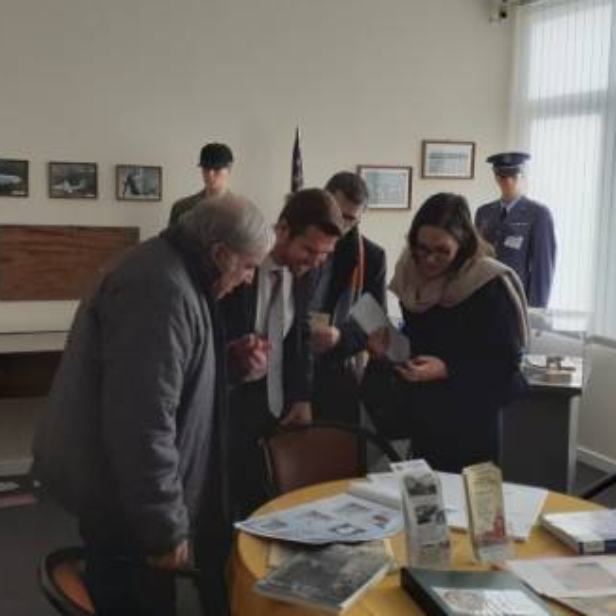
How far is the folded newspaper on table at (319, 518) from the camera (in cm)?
211.9
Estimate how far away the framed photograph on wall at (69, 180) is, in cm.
469.1
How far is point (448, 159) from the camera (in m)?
5.582
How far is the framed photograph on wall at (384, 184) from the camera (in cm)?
543.4
